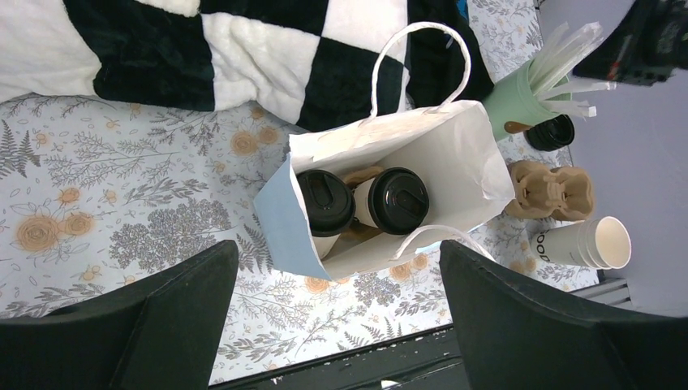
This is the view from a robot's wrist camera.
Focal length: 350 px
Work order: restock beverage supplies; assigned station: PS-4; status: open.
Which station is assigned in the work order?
Station PS-4
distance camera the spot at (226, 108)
~493 millimetres
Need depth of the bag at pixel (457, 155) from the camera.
~411 millimetres
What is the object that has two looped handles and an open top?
It is a paper carrier bag.
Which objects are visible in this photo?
The photo shows a paper bag holding two lidded cups, a checkered fabric, a green container of straws, brown molded cup carriers, stacked paper cups and black lids.
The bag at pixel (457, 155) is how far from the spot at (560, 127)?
~488 millimetres
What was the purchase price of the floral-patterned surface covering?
The purchase price of the covering cannot be determined from the photo.
